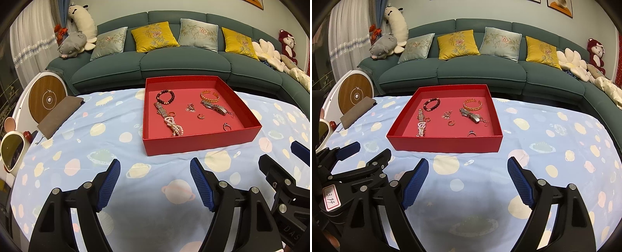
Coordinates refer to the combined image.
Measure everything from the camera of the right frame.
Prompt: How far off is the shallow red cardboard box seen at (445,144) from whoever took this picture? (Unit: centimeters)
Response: 22.0 centimetres

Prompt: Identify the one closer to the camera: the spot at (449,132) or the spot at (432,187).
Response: the spot at (432,187)

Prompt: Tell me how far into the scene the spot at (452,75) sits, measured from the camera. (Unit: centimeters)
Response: 84.3 centimetres

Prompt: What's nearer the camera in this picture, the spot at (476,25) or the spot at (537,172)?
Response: the spot at (537,172)

